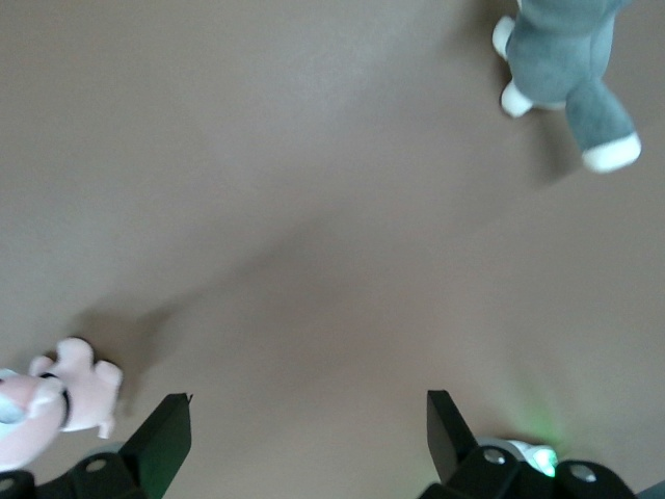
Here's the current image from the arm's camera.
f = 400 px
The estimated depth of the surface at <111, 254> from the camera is 526 millimetres.
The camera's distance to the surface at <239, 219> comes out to 525 millimetres.
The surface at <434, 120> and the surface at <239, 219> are 280 millimetres apart.
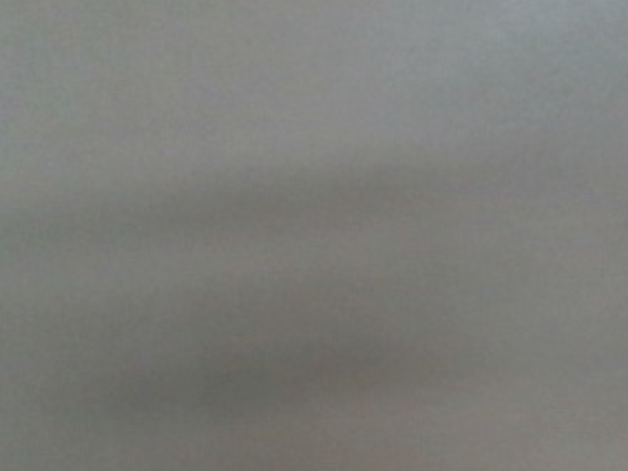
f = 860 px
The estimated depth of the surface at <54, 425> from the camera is 583 millimetres.
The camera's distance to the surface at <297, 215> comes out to 531 millimetres.
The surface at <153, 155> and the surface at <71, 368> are 150 millimetres apart.
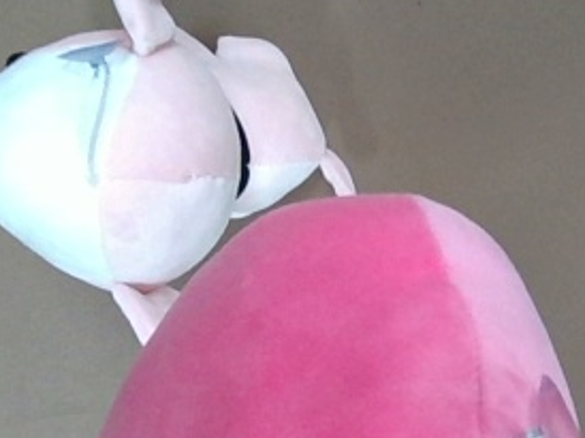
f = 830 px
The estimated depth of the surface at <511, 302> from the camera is 188 millimetres.
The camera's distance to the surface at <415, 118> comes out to 480 millimetres.
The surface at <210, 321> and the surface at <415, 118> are 307 millimetres apart.
